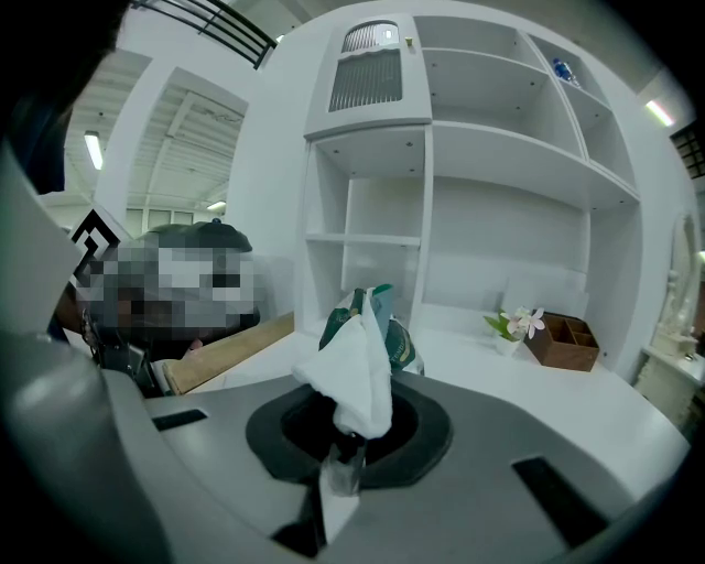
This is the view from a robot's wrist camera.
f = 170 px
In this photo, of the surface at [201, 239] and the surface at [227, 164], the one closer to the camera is the surface at [201, 239].
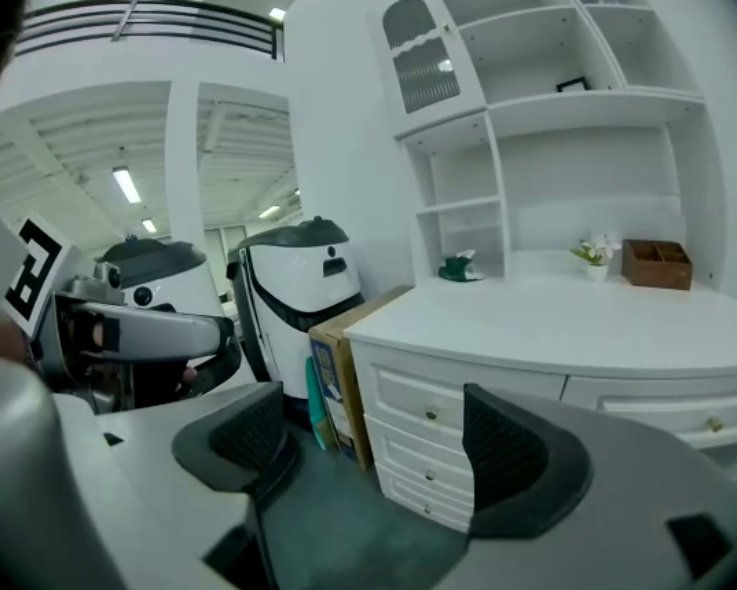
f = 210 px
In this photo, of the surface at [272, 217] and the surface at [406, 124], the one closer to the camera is the surface at [406, 124].
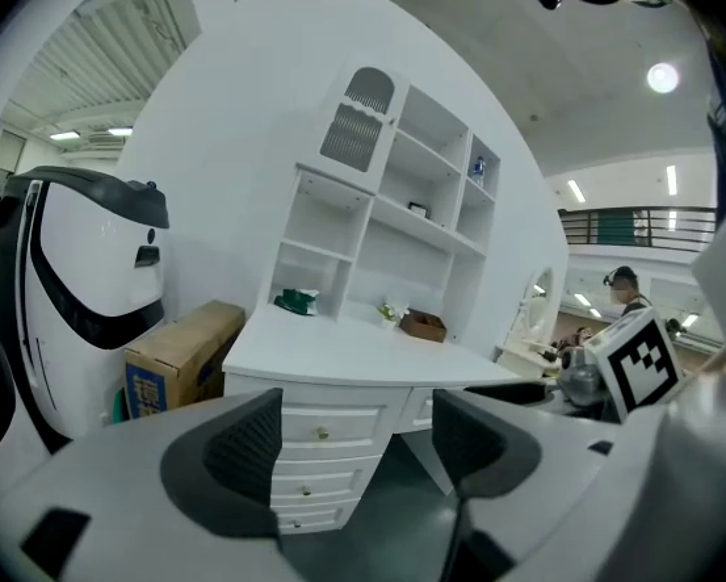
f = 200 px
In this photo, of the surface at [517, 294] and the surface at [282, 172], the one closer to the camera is the surface at [282, 172].
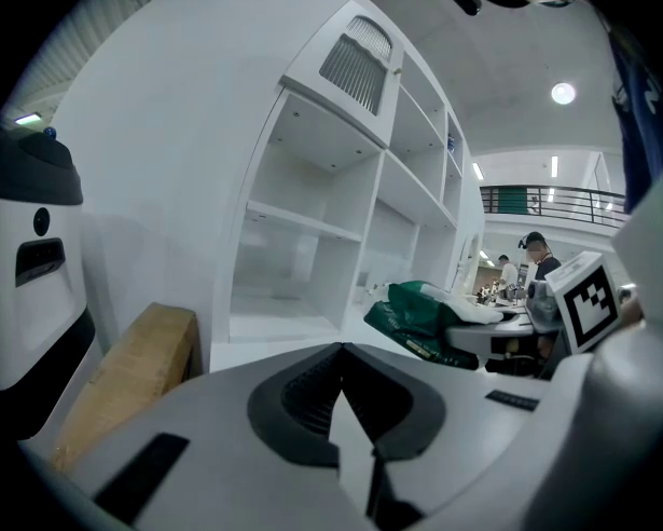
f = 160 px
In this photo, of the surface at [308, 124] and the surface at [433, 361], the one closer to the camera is the surface at [433, 361].
